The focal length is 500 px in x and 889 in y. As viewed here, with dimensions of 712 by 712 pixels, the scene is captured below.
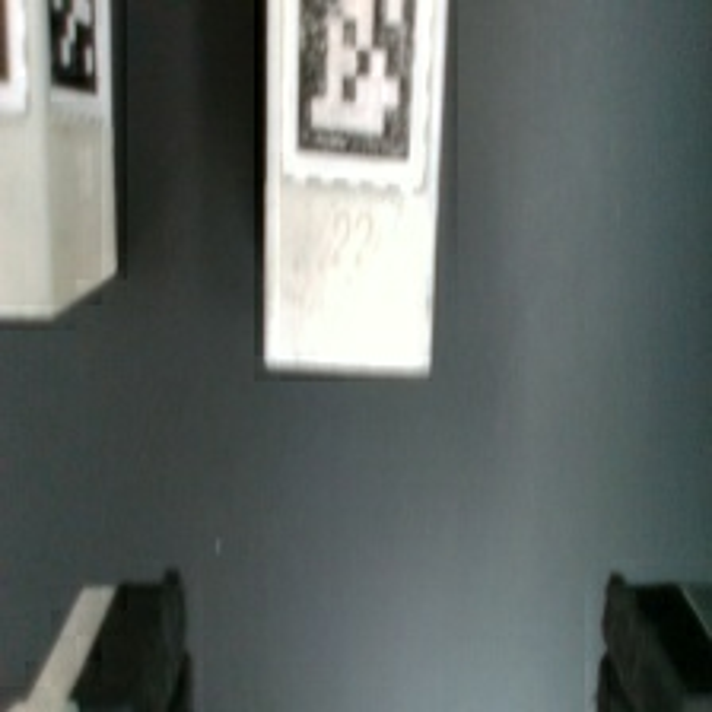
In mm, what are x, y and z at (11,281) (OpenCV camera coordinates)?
(-57, -6, 82)

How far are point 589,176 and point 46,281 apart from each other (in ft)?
0.38

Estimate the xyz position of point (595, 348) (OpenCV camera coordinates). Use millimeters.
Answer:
(60, 0, 128)

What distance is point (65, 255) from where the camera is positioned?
0.290 feet

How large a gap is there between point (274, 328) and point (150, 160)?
4.5cm

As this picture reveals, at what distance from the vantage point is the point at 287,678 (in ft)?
0.42

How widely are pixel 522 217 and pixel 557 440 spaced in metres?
0.03

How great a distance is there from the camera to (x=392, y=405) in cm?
12.4

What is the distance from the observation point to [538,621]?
0.14 meters

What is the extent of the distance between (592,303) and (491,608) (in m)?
0.05

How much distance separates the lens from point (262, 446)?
0.400 feet

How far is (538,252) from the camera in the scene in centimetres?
12.3

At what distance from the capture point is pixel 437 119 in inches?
3.38

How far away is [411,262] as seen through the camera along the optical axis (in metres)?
0.09

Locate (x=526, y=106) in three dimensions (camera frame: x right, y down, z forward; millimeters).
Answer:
(39, -32, 119)

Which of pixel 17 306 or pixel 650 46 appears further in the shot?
pixel 650 46

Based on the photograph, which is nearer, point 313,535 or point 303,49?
point 303,49

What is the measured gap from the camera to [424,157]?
8.6cm

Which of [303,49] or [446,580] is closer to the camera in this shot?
[303,49]

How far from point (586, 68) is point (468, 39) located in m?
0.03

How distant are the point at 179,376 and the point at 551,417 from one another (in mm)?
92
